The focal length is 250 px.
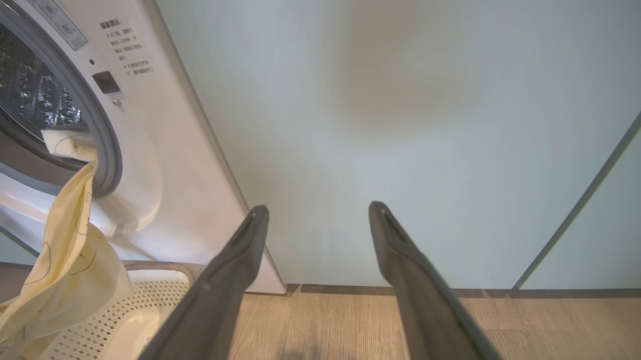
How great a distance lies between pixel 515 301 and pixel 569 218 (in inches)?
10.50

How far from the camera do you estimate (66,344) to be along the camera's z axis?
43.9 cm

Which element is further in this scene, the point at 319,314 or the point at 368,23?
the point at 319,314

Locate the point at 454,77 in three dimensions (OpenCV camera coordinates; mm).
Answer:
(110, -85, 197)

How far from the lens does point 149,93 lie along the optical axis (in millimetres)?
233

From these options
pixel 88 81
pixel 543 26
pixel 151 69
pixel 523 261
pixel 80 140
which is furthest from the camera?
pixel 80 140

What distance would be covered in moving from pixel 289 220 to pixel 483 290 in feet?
1.357

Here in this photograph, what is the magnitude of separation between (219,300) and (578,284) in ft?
1.947

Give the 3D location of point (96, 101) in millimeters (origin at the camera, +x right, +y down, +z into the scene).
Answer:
(-259, -92, 272)

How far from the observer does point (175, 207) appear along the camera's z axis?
1.147 ft

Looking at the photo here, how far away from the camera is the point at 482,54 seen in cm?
18.3

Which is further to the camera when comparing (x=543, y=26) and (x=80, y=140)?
(x=80, y=140)

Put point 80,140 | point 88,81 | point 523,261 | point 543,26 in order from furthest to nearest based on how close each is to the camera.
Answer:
1. point 80,140
2. point 523,261
3. point 88,81
4. point 543,26

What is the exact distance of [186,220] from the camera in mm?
371

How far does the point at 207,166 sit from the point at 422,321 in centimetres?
28.5

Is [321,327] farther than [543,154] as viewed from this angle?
Yes

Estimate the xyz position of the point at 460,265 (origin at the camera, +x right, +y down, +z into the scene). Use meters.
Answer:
(0.223, 0.135, 0.383)

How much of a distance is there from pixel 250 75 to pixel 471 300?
0.564 meters

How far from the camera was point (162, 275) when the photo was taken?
473mm

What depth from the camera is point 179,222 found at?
376 mm

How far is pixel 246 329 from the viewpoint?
0.501 m

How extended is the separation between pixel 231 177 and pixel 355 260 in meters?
0.235

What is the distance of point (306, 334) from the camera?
477mm
